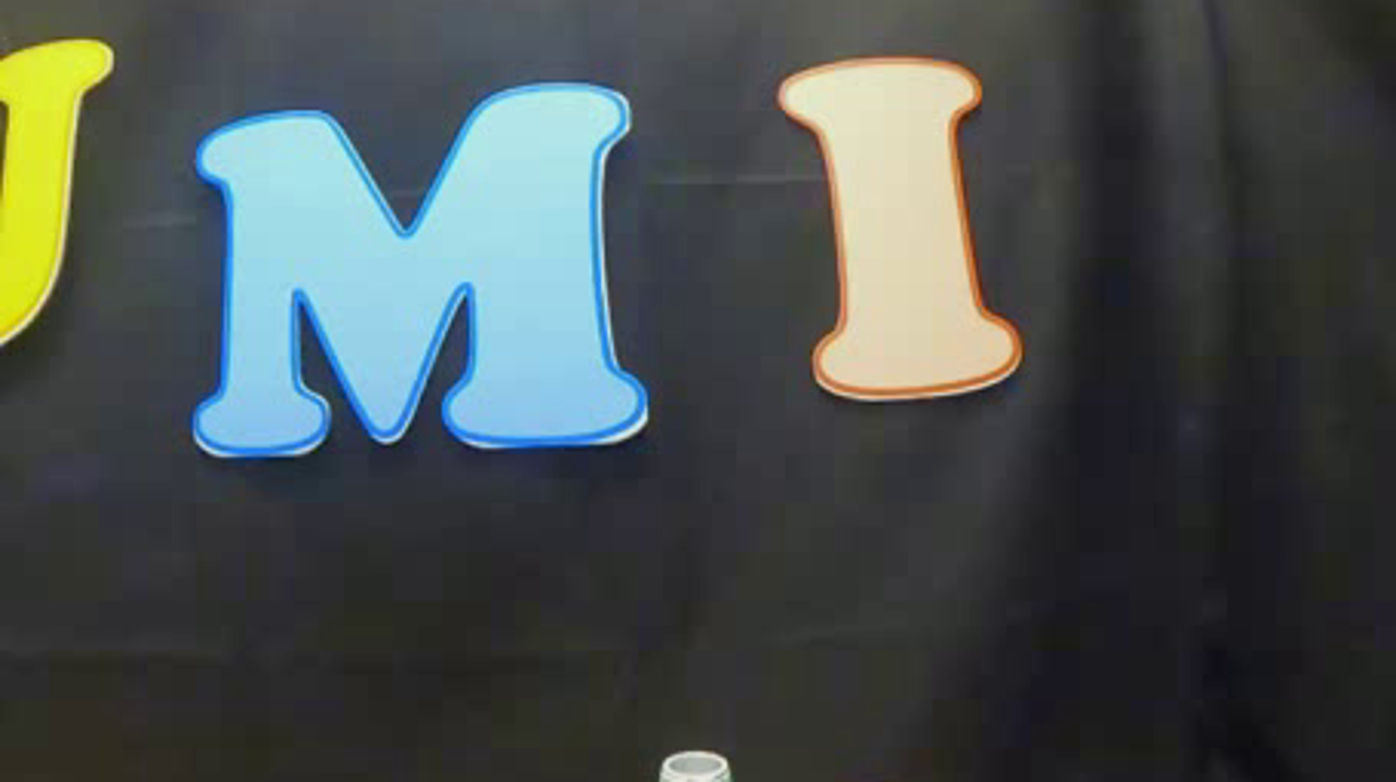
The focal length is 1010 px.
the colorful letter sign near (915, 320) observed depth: 73.4 centimeters
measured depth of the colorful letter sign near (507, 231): 73.5 centimeters
